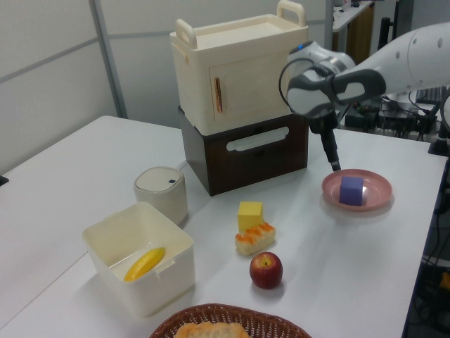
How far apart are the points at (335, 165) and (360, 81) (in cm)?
36.6
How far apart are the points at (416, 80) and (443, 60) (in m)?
0.067
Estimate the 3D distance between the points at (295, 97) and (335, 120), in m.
0.209
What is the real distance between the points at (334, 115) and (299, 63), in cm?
17.7
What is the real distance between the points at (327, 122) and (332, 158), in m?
0.097
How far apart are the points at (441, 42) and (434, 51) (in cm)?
1.7
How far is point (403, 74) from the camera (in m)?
0.772
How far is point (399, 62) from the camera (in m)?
0.769
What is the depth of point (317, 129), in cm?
112.3
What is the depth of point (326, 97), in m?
0.899
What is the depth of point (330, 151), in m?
1.110
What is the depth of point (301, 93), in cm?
94.0
